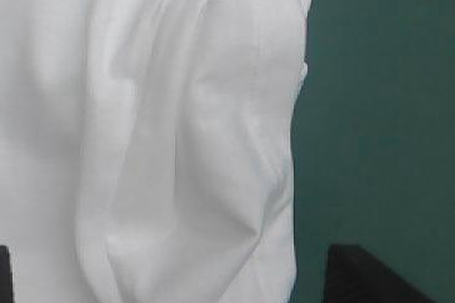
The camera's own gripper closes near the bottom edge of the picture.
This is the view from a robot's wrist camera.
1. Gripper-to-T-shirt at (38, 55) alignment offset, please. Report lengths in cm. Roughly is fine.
Left: 6 centimetres, then up: 1 centimetre
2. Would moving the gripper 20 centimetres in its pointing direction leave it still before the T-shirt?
Nope
